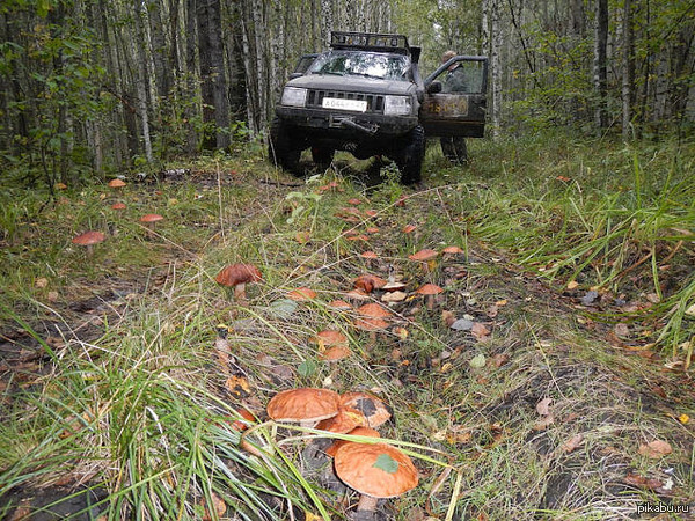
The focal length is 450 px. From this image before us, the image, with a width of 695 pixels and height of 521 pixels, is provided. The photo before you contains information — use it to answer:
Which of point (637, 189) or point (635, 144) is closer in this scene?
point (637, 189)

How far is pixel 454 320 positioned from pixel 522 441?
105 centimetres

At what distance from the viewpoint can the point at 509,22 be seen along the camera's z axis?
91.4ft

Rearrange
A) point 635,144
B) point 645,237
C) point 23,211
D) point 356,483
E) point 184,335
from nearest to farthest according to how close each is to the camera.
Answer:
point 356,483
point 184,335
point 645,237
point 23,211
point 635,144

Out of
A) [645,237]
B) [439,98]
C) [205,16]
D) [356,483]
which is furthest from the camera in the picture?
[205,16]

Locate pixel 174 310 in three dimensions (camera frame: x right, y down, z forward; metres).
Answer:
(-0.94, 0.27, 2.42)

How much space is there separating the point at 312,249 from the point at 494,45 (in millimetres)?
10837

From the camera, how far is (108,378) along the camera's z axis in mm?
1688

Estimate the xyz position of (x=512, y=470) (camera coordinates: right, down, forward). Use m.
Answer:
(0.64, 0.82, 1.73)

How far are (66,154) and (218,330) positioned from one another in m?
5.05

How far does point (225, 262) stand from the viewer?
3.13 meters

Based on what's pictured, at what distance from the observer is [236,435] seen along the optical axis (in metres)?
1.60

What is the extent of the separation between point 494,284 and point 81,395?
250cm

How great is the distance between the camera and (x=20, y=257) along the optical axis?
3266 millimetres

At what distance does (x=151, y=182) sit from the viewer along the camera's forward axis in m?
6.13

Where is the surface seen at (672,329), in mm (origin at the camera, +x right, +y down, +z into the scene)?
(1746, 370, 2398)

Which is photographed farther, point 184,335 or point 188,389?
point 184,335

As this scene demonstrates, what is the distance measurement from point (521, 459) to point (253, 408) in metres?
1.13

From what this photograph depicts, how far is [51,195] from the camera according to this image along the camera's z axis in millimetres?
4609

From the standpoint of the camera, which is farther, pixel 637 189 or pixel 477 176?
pixel 477 176

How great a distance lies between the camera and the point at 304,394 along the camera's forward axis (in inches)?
70.5

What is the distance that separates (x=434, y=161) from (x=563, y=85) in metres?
3.32

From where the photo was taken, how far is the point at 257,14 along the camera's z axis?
1008 cm
